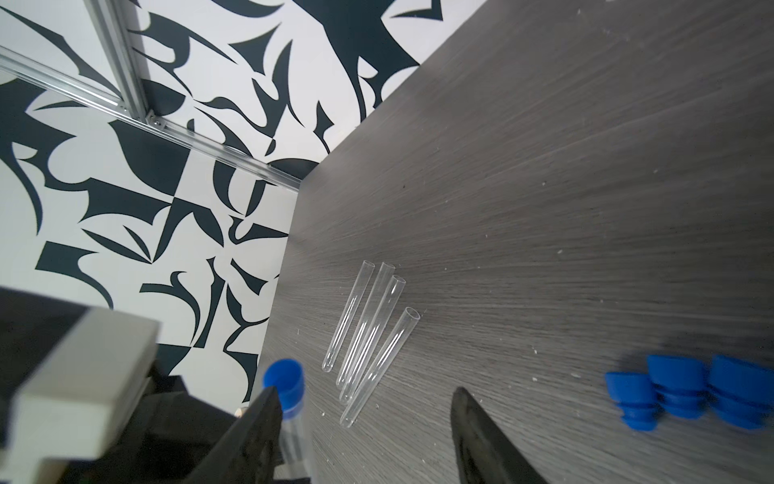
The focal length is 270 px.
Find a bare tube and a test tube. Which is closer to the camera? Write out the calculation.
Bare tube: at (367, 269), depth ≈ 35.2 cm
Test tube: at (375, 330), depth ≈ 29.9 cm
Comparison: 29.9 < 35.2
Closer: test tube
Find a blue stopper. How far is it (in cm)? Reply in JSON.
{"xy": [678, 374], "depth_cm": 10.5}
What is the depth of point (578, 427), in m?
0.138
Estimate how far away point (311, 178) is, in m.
0.740
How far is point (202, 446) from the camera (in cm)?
13.0
